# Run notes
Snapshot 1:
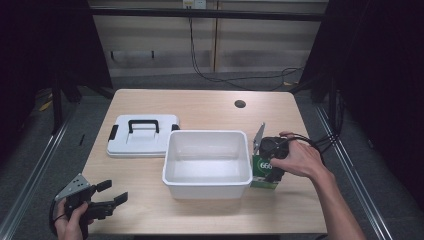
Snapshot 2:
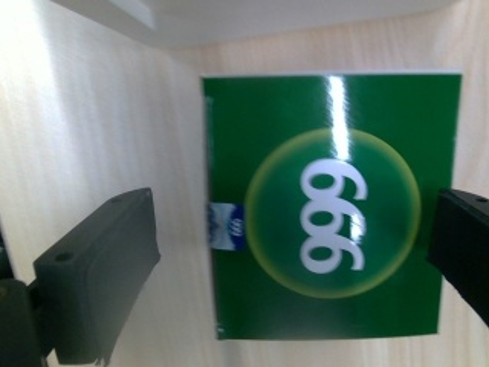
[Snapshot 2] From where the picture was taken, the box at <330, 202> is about 100mm away.
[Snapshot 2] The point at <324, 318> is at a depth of 108mm.
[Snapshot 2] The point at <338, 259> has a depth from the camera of 104mm.
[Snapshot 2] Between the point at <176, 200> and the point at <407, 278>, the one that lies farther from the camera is the point at <176, 200>.
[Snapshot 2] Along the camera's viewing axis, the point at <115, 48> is 168mm out.
